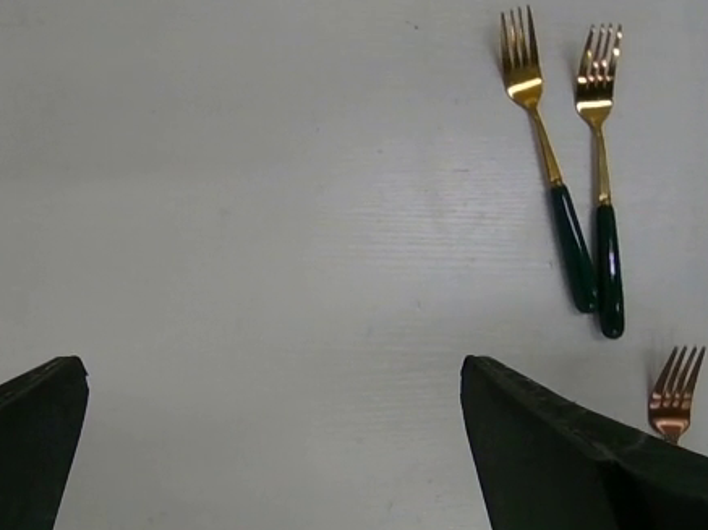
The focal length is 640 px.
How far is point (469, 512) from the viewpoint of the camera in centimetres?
39.7

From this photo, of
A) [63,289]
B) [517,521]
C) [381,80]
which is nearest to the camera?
[517,521]

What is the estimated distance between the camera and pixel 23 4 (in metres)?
0.380

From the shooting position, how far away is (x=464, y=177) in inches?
16.05

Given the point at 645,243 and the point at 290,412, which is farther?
the point at 645,243

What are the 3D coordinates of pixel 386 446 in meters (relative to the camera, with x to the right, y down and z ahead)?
(0.020, 0.113, 0.393)

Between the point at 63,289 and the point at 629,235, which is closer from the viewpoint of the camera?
the point at 63,289

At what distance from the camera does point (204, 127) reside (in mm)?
390

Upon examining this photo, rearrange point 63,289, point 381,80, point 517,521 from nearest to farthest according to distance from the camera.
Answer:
point 517,521
point 63,289
point 381,80

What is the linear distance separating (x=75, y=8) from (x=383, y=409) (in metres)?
0.313

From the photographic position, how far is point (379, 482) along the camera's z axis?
1.284 feet

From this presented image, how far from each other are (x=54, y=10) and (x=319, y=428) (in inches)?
12.07

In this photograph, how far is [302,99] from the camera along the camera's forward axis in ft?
1.306

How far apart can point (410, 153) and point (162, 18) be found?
175 millimetres

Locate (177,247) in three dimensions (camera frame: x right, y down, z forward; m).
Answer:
(-0.109, -0.011, 0.384)

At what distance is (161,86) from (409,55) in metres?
0.155

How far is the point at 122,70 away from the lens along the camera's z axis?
0.385m

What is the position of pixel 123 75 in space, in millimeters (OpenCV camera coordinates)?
(-142, -117, 385)

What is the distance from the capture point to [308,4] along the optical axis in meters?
0.402

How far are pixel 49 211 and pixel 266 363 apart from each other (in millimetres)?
163

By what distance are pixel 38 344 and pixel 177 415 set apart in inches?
3.79

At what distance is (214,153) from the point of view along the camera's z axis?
390mm
